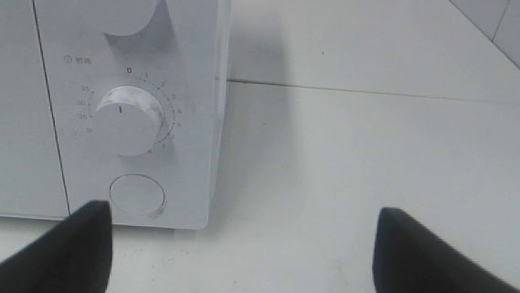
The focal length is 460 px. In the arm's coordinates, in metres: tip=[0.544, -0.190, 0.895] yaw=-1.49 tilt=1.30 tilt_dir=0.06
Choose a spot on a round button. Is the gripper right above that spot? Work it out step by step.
Round button: at (137, 196)
Spot straight below the gripper: below the image
Offset right in the image ≈ -0.060 m
Offset up in the image ≈ 0.133 m
Image right, in the arm's axes = (cos(yaw), sin(yaw)) = (cos(-1.49), sin(-1.49)) = (0.081, -0.997)
Image up, in the arm's axes = (-sin(yaw), cos(yaw)) = (0.997, 0.081)
Move = offset right · image right + offset up · image up = -0.060 · (0.081, -0.997) + 0.133 · (0.997, 0.081) = (0.128, 0.071) m
Target = tip + move = (0.544, -0.190) + (0.128, 0.071) = (0.672, -0.119) m
Length of the move = √(0.128² + 0.071²) = 0.146 m
Lined up (within 0.02 m)? 0.146 ≥ 0.02, so no
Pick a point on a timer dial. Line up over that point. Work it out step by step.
Timer dial: at (125, 117)
Spot straight below the gripper: below the image
Offset right in the image ≈ -0.060 m
Offset up in the image ≈ 0.122 m
Image right, in the arm's axes = (cos(yaw), sin(yaw)) = (cos(-1.49), sin(-1.49)) = (0.081, -0.997)
Image up, in the arm's axes = (-sin(yaw), cos(yaw)) = (0.997, 0.081)
Move = offset right · image right + offset up · image up = -0.060 · (0.081, -0.997) + 0.122 · (0.997, 0.081) = (0.117, 0.070) m
Target = tip + move = (0.544, -0.190) + (0.117, 0.070) = (0.661, -0.120) m
Length of the move = √(0.117² + 0.070²) = 0.136 m
Lined up to begin with (within 0.02 m)? 0.136 ≥ 0.02, so no
